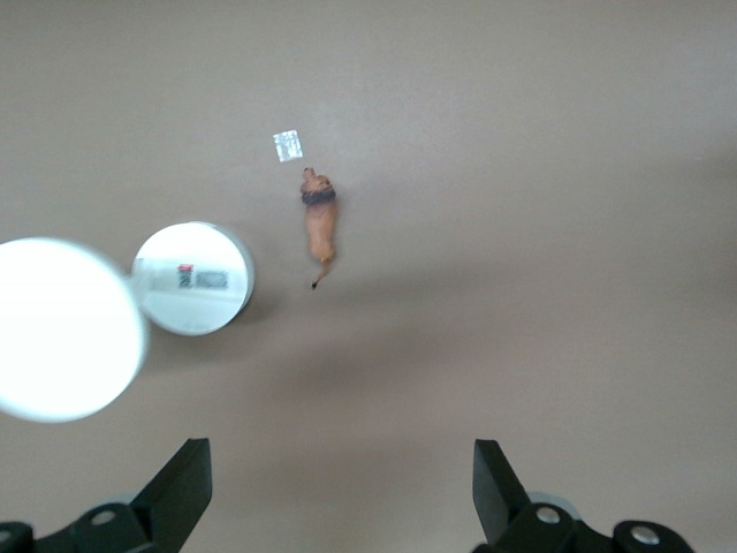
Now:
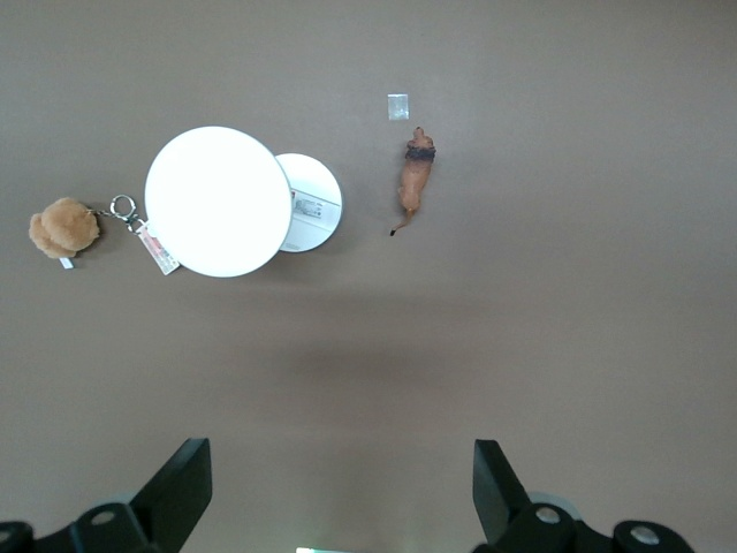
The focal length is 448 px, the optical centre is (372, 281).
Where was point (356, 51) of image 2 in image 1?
[226, 94]
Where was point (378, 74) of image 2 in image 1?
[256, 115]
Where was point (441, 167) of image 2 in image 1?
[352, 201]
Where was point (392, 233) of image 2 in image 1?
[313, 285]
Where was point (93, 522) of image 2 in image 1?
on the gripper
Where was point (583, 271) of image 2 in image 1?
[534, 280]
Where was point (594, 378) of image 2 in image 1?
[574, 391]
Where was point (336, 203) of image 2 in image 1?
[241, 268]
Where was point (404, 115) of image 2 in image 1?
[297, 153]
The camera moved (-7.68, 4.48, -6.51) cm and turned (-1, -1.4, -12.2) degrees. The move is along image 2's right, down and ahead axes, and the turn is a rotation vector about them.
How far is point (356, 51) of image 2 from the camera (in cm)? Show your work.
Match in image 1: (226, 94)
Lens distortion: small
Without the rotation = (226, 94) rotated by (1, 1.4, 12.2) degrees = (280, 60)
Disparity in x = 280 - 356 = -76 px
Pixels from centre = 280 - 372 = -92 px
Depth = (focal length * move right - pixels from centre * move ahead) / disparity = (448 * (-7.68) - (-92) * (-6.51)) / (-76) = (-3440.64 - 598.92) / (-76) = -4039.56 / (-76) = 53.2 cm
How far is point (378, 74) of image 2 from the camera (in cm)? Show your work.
Match in image 1: (256, 115)
Lens distortion: small
Without the rotation = (256, 115) rotated by (1, 1.4, 12.2) degrees = (305, 87)
Disparity in x = 305 - 378 = -73 px
Pixels from centre = 305 - 372 = -67 px
Depth = (focal length * move right - pixels from centre * move ahead) / disparity = (448 * (-7.68) - (-67) * (-6.51)) / (-73) = (-3440.64 - 436.17) / (-73) = -3876.81 / (-73) = 53.1 cm
